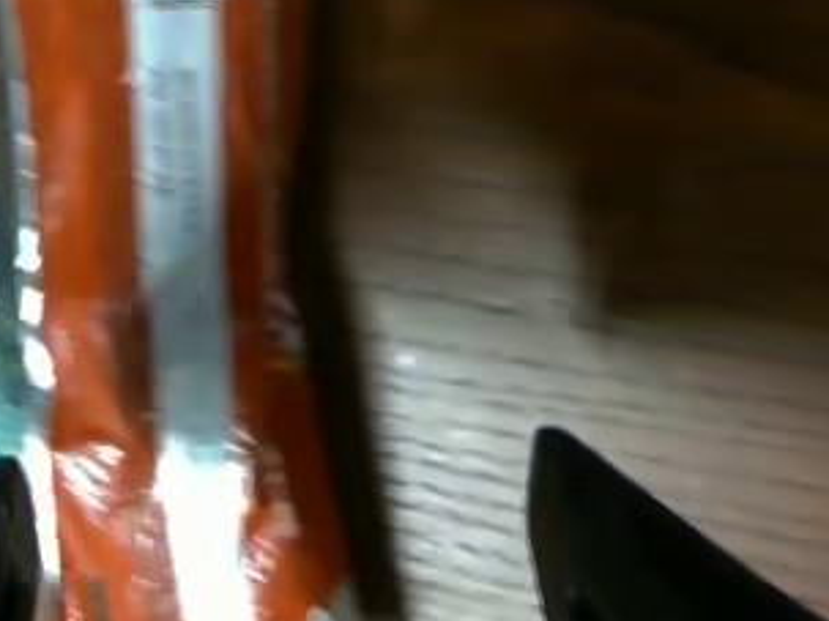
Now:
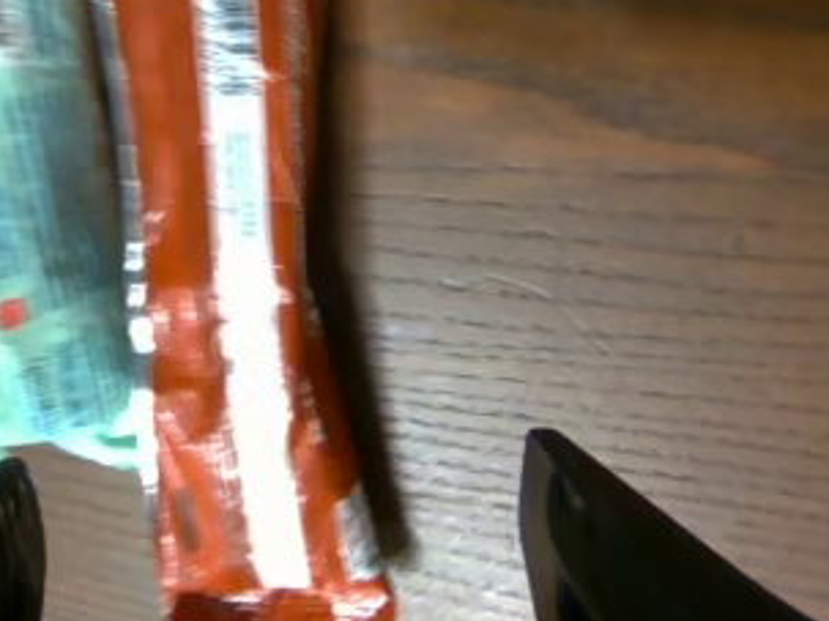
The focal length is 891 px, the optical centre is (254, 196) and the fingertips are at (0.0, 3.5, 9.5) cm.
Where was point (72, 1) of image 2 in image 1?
out of view
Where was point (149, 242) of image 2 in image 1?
[46, 229]
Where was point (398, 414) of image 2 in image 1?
[407, 476]
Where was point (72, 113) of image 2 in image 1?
out of view
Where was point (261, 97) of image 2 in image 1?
[216, 11]
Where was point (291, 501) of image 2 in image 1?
[246, 610]
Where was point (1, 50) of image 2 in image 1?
out of view
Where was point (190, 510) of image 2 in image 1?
[106, 607]
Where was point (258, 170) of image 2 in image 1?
[208, 127]
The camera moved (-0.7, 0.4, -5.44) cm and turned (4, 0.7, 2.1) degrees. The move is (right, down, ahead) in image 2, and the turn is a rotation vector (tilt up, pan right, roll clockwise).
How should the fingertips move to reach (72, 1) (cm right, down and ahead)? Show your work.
Match in image 1: out of view, so can't triangulate
Estimated depth ≈ 16.3 cm
Right of the camera = (x - centre x) * depth / focal length = (72 - 254) * 16.3 / 891 = -3.3 cm
Down from the camera = (y - centre y) * depth / focal length = (1 - 196) * 16.3 / 891 = -3.6 cm
From the fingertips = (right, down, depth) - fingertips = (-3.3, -3.6, 16.3) - (0.0, 3.5, 9.5) = (-3.3, -7.1, 6.8) cm
Would closing now pinch that exact spot? no
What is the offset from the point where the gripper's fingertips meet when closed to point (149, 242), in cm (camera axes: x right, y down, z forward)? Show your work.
Match in image 1: (46, 229)
Lens distortion: small
Without the rotation = (46, 229) rotated by (-4, -0.7, -2.1) degrees = (36, 300)
Parallax in x = 36 - 149 = -113 px
Pixels from centre = 36 - 254 = -218 px
Depth = (focal length * move right - pixels from centre * move ahead) / parallax = (891 * (-0.7) - (-218) * (-5.44)) / (-113) = (-623.7 - 1185.92) / (-113) = -1809.62 / (-113) = 16.0 cm
Right of the camera = (x - centre x) * depth / focal length = (149 - 254) * 16.0 / 891 = -1.9 cm
Down from the camera = (y - centre y) * depth / focal length = (242 - 196) * 16.0 / 891 = 0.8 cm
From the fingertips = (right, down, depth) - fingertips = (-1.9, 0.8, 16.0) - (0.0, 3.5, 9.5) = (-1.9, -2.7, 6.5) cm
Would closing now pinch that exact spot? no
